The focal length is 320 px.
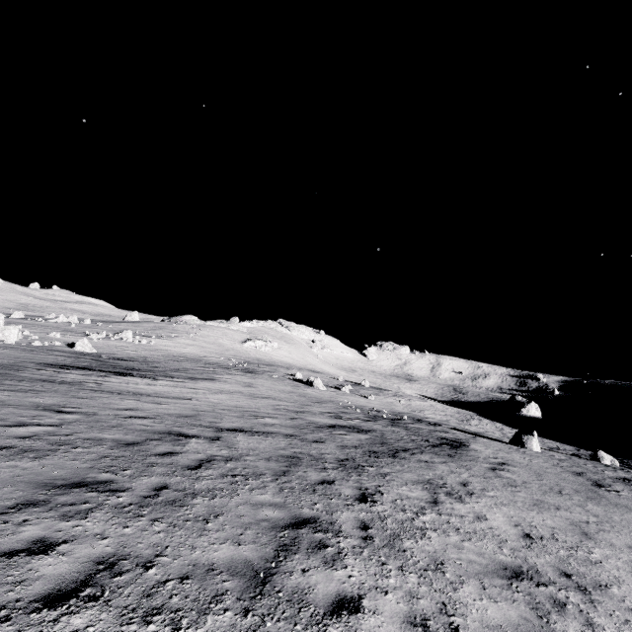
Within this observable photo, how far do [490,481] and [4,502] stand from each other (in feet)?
43.6

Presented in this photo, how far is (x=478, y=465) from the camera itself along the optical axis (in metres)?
13.4

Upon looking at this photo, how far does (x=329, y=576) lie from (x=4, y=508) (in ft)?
16.4

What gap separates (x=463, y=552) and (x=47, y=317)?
82712 mm

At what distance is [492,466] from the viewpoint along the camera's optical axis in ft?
44.8

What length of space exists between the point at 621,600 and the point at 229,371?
33.9m

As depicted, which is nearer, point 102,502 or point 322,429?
point 102,502

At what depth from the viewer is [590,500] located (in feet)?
37.9

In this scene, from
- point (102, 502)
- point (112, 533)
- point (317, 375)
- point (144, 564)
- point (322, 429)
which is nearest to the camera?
point (144, 564)

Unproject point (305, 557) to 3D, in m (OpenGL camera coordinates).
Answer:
(-0.16, -3.78, -4.95)

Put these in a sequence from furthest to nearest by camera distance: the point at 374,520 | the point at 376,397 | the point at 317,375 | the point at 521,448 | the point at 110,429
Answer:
the point at 317,375
the point at 376,397
the point at 521,448
the point at 110,429
the point at 374,520

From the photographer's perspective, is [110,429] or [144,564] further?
[110,429]

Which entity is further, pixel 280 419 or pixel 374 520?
pixel 280 419

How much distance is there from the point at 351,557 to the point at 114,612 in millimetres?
3376

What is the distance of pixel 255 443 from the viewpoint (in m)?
10.5

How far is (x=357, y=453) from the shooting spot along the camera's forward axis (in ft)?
38.3

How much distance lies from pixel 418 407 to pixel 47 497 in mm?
41419

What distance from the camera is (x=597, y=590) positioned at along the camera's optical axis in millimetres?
5992

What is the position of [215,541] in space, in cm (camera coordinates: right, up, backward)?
(-156, -352, -493)

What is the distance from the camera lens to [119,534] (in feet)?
15.3

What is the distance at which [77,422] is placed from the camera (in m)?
9.37

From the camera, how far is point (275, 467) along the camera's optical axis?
8.60 meters

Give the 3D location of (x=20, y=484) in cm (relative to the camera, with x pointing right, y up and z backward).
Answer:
(-516, -294, -551)
